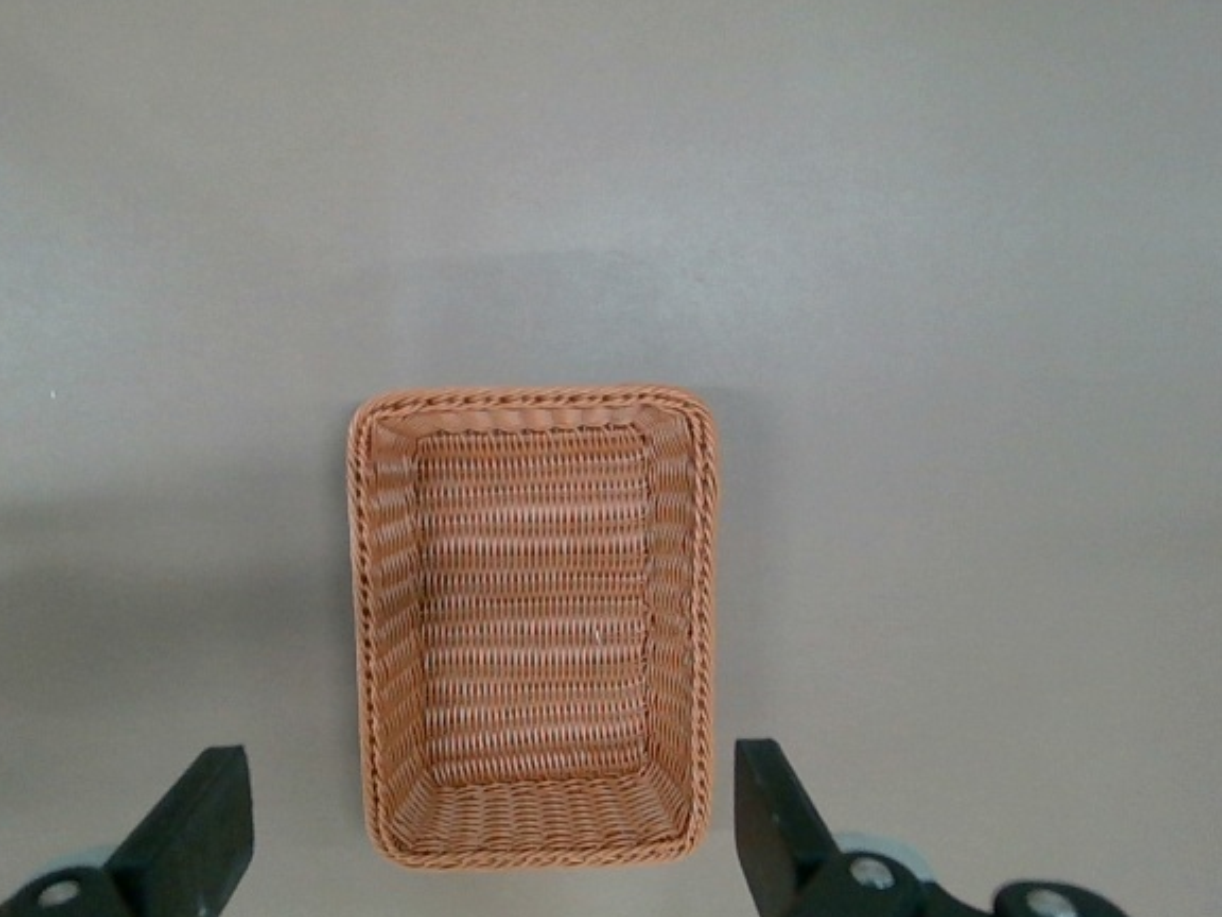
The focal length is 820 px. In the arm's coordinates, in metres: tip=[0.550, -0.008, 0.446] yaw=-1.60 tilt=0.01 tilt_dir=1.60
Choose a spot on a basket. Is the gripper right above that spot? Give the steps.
Basket: at (531, 527)
Spot straight below the gripper: (536, 469)
Error right in the picture ≈ -0.005 m
Error up in the picture ≈ -0.042 m
Picture right, in the arm's axes = (cos(yaw), sin(yaw)) = (cos(-1.60), sin(-1.60)) = (-0.029, -1.000)
Picture up, in the arm's axes = (-sin(yaw), cos(yaw)) = (1.000, -0.029)
Move = error right × picture right + error up × picture up = -0.005 × (-0.029, -1.000) + (-0.042) × (1.000, -0.029) = (-0.042, 0.006) m
New position = tip + move = (0.550, -0.008) + (-0.042, 0.006) = (0.508, -0.002) m
Distance to move = √((-0.042)² + 0.006²) = 0.042 m
Lined up (within 0.02 m)? 0.042 ≥ 0.02, so no
